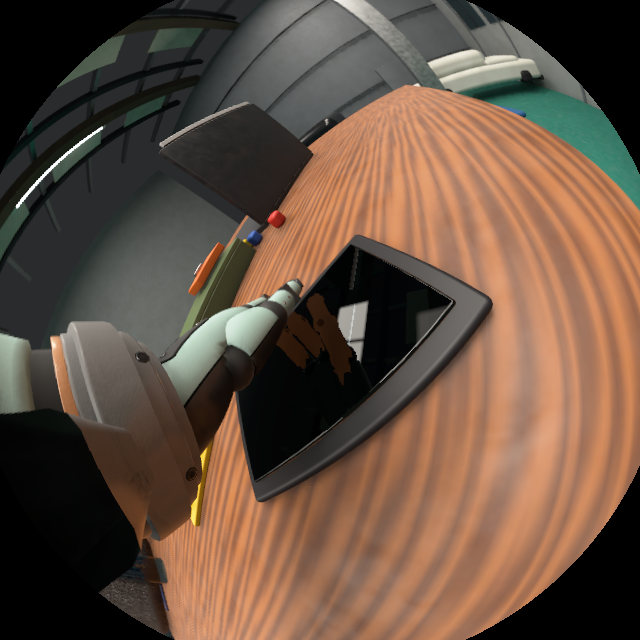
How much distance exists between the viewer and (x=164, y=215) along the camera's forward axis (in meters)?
5.684

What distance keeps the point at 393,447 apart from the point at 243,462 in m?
0.129

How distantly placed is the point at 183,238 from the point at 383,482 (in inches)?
336.41

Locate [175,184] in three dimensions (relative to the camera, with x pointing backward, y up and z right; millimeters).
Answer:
(-5939, 5502, -5868)

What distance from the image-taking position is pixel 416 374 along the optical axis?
0.259 feet

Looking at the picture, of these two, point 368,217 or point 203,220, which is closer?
point 368,217

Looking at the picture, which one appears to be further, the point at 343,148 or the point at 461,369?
the point at 343,148

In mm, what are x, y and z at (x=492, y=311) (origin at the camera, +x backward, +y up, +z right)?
(-71, 4, 75)

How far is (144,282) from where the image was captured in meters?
5.144

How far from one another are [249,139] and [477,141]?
1.841 ft

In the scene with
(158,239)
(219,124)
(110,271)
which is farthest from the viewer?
(158,239)

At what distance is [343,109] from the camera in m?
3.359

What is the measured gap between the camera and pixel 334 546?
6.3 centimetres

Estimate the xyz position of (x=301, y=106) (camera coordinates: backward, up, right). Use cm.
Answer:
(-340.3, 541.3, -46.9)

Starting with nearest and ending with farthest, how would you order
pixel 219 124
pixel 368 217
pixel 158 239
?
pixel 368 217 → pixel 219 124 → pixel 158 239

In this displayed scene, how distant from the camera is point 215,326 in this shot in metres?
0.079

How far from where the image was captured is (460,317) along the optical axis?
75mm

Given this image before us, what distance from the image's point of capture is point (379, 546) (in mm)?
52

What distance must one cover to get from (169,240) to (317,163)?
797.0 cm

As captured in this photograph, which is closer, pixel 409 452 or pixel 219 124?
pixel 409 452

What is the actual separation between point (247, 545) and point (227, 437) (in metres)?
0.108

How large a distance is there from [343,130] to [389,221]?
2.466ft

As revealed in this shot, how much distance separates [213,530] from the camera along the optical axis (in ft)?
0.394
